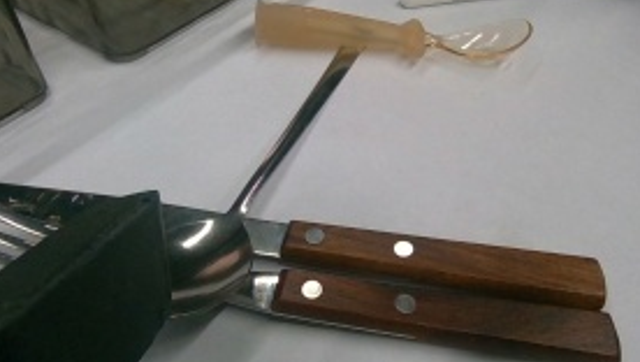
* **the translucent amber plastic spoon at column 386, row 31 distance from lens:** 23 centimetres
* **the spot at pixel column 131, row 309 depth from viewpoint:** 8 centimetres
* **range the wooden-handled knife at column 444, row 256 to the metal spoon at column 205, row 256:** 7 centimetres
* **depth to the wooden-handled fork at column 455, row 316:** 14 centimetres
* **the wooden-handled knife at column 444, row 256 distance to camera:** 15 centimetres
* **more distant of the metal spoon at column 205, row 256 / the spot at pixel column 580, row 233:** the spot at pixel column 580, row 233
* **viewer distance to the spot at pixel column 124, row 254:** 8 centimetres
